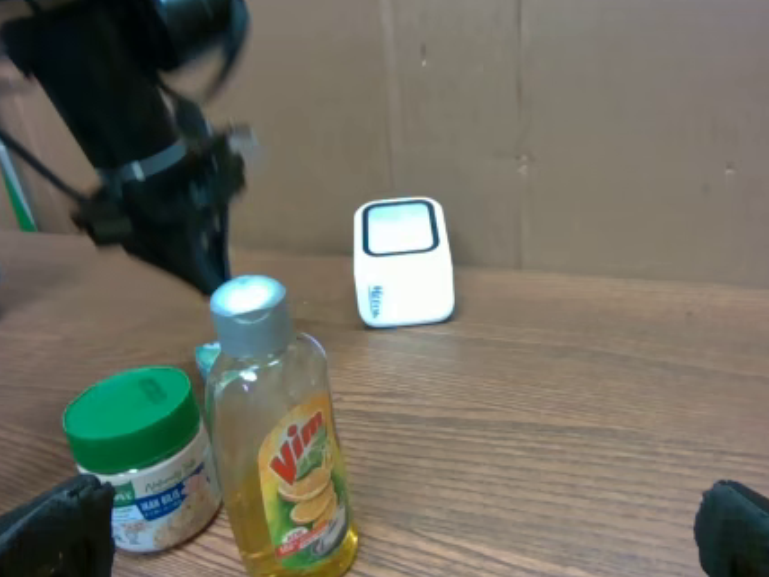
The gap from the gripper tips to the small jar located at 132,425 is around 251 millimeters.
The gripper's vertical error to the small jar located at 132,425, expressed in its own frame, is 112 millimeters down.
